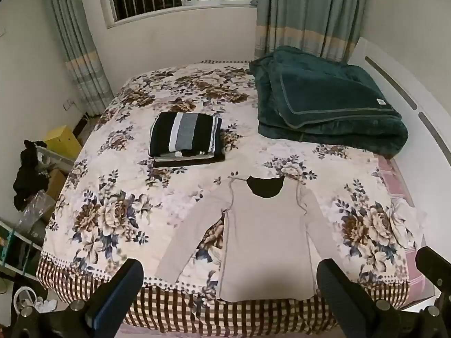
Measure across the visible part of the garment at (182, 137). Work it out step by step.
Real size ≈ 30.3 cm
Edges: (149, 140), (220, 135)
Size in the image = √((220 − 149)² + (140 − 135)²) = 71 px
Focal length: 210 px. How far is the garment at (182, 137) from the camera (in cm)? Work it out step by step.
Distance = focal length × real size / size in the image = 210 × 30.3 / 71 = 89.6 cm
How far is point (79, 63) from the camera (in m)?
1.356
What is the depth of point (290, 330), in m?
0.613
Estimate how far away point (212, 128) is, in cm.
87.8
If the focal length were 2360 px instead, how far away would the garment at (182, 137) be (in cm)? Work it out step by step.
Distance = focal length × real size / size in the image = 2360 × 30.3 / 71 = 1007.2 cm
